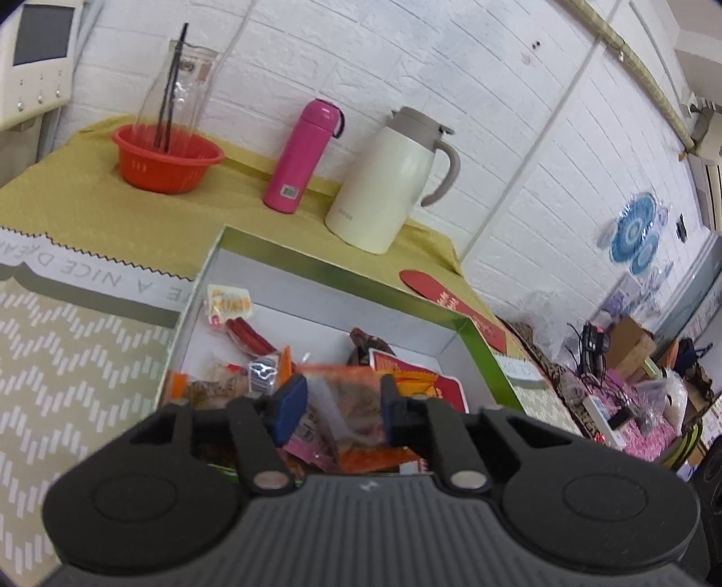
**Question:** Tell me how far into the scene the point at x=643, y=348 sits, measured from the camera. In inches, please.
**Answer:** 46.3

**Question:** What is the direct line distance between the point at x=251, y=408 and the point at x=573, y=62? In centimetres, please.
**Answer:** 91.8

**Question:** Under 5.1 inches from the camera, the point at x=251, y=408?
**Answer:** yes

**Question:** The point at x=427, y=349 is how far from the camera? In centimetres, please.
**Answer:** 38.5

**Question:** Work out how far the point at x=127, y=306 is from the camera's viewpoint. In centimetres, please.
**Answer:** 22.0

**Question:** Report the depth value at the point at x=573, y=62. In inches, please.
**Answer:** 21.6

